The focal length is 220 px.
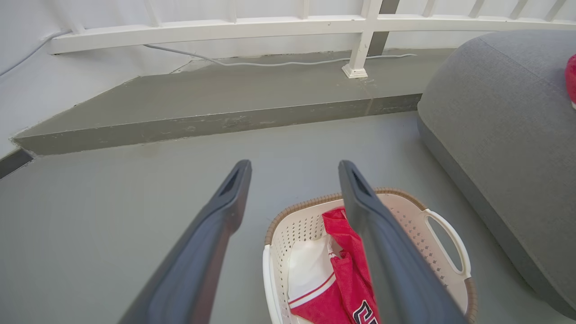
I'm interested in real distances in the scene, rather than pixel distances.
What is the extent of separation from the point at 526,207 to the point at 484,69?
0.26 m

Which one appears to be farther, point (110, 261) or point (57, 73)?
point (57, 73)

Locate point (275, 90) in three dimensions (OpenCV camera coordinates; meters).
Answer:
(-0.038, -0.200, 0.686)

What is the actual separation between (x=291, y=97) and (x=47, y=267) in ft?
2.26

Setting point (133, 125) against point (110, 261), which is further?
point (133, 125)

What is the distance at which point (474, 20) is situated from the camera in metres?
0.68

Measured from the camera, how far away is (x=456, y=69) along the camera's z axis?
462mm

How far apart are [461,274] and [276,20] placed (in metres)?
0.67

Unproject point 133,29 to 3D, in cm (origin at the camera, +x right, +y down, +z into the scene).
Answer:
(-37.9, -30.9, 52.5)

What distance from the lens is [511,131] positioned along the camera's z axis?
1.192 feet

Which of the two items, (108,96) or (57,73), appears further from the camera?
(108,96)

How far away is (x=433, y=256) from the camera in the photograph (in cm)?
35.7

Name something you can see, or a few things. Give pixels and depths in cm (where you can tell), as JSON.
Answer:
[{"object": "seat", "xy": [504, 126], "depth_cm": 37.4}, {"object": "pale cable", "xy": [270, 65]}, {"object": "raised concrete step", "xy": [216, 121], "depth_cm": 62.0}, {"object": "basket", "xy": [443, 227]}]

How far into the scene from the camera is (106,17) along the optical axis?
22.32 inches

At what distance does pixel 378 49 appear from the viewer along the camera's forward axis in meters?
0.89

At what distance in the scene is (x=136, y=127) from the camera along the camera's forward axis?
0.58 m

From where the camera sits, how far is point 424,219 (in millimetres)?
366

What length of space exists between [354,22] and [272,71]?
29.6cm
